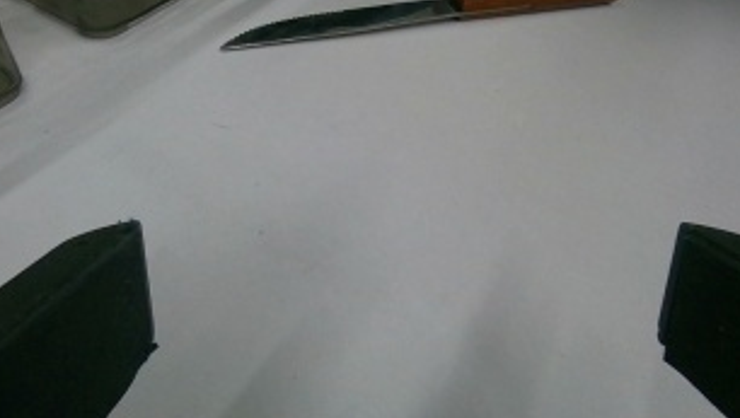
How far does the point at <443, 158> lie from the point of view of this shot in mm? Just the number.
186

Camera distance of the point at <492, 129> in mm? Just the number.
200

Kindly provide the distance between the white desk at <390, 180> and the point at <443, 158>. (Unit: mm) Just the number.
23

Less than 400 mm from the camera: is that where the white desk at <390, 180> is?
Yes

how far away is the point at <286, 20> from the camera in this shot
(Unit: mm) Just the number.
218

